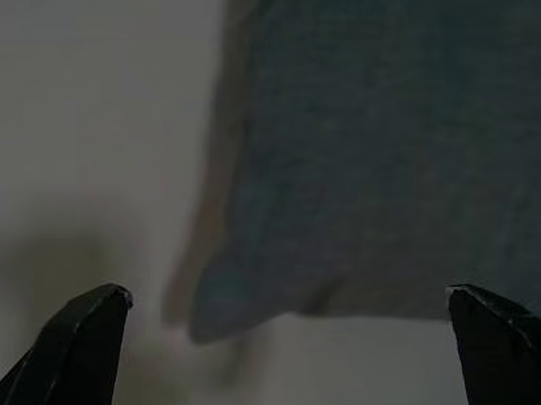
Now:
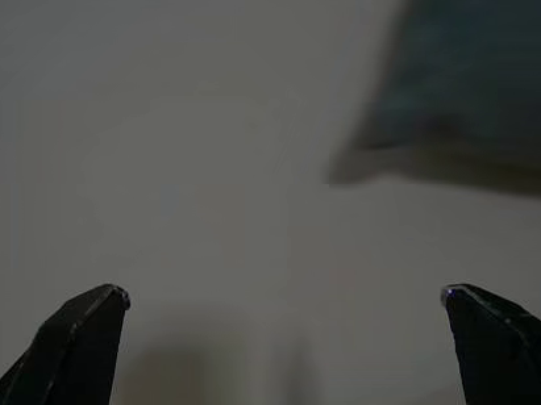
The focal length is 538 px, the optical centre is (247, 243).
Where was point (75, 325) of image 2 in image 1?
on the gripper
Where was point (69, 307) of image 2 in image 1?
on the gripper
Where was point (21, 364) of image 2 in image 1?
on the gripper
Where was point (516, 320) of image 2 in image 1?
on the gripper
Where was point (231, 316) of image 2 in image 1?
out of view
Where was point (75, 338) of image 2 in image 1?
on the gripper
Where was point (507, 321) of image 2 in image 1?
on the gripper
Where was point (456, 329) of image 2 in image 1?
on the gripper
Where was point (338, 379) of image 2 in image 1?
out of view
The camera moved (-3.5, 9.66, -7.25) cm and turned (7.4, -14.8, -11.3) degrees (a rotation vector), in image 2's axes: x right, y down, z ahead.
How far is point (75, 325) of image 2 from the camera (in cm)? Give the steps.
In image 1: it moves with the camera, so can't triangulate
Depth by eye ≈ 8.6 cm
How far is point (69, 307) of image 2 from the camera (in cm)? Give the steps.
In image 1: it moves with the camera, so can't triangulate
Depth by eye ≈ 9.6 cm
